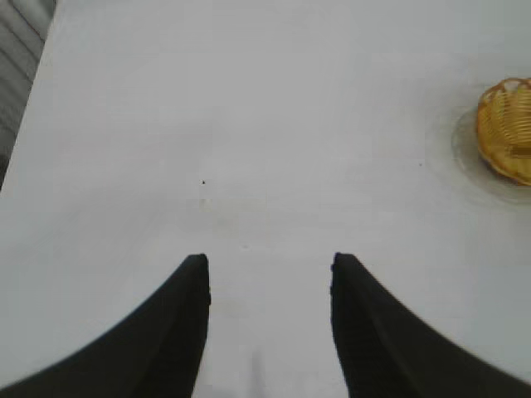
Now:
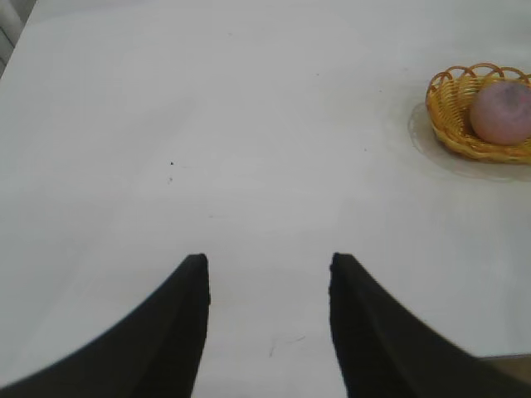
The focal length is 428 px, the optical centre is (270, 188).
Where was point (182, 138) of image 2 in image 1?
[213, 151]
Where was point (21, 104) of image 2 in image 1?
[53, 111]
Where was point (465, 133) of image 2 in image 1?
[514, 152]
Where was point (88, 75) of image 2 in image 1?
[118, 77]
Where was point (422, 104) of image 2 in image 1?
[469, 114]
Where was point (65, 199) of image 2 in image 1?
[99, 218]
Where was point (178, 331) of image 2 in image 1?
on the gripper
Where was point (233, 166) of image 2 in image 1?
[264, 184]
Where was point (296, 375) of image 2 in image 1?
out of view
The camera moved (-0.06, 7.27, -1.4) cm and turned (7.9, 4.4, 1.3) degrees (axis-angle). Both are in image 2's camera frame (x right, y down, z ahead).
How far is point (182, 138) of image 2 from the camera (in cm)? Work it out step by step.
Match in image 1: (213, 151)
Lens distortion: small
Without the rotation = (213, 151) rotated by (-7.9, -4.4, -1.3) degrees = (179, 212)
Parallax in y = 212 - 138 = 74 px
Pixels from centre = 212 - 188 = 24 px
Depth = (focal length * move down - pixels from centre * move ahead) / parallax = (428 * 7.27 - 24 * (-1.4)) / 74 = (3111.56 - (-33.6)) / 74 = 3145.16 / 74 = 42.5 cm
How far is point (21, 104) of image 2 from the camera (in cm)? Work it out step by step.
Match in image 1: (53, 111)
Lens distortion: small
Without the rotation = (53, 111) rotated by (-7.9, -4.4, -1.3) degrees = (12, 174)
Parallax in y = 174 - 104 = 70 px
Pixels from centre = 174 - 188 = -14 px
Depth = (focal length * move down - pixels from centre * move ahead) / parallax = (428 * 7.27 - (-14) * (-1.4)) / 70 = (3111.56 - 19.6) / 70 = 3091.96 / 70 = 44.2 cm
